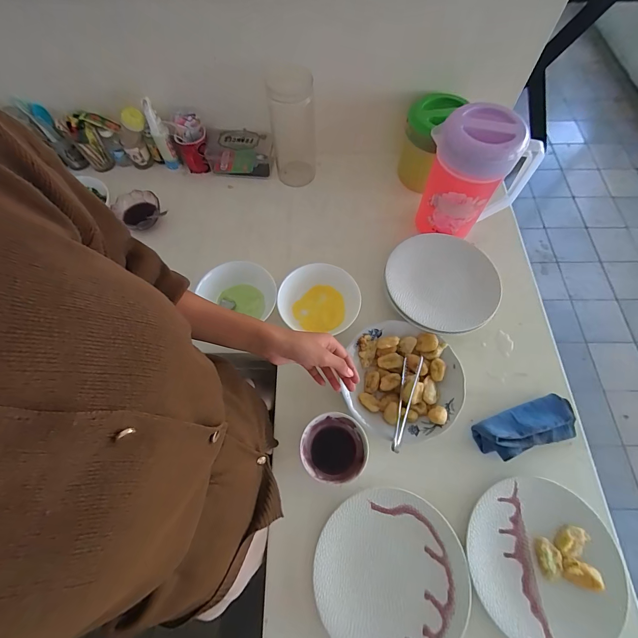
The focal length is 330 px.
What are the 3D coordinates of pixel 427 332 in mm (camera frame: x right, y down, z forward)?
(188, 23, 573)

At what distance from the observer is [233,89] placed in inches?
26.32

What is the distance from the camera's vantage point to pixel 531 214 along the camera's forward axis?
6.082ft

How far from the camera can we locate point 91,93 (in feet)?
2.274

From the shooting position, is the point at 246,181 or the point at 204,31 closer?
the point at 204,31

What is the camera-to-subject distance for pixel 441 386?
0.564m

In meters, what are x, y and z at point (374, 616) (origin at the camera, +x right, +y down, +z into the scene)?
(0.073, 0.394, 0.437)

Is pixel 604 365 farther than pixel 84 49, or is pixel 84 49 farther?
pixel 604 365

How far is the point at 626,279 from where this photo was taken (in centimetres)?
163.7

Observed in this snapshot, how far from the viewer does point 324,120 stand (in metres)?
0.666

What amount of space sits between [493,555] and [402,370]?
28.2 centimetres

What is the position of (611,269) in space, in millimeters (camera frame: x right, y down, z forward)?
(1480, -251, 1675)

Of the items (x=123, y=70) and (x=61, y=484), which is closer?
(x=61, y=484)

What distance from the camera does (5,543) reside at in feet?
0.532

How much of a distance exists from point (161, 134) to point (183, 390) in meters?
0.685

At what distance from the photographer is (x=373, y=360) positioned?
575 mm

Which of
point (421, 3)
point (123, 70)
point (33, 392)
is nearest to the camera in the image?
point (33, 392)

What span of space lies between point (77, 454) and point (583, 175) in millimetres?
2738

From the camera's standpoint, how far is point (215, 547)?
13.99 inches

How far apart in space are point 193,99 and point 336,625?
3.123 ft

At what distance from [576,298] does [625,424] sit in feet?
1.919

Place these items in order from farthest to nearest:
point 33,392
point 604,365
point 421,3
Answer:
point 604,365, point 421,3, point 33,392

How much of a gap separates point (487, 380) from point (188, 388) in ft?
1.670
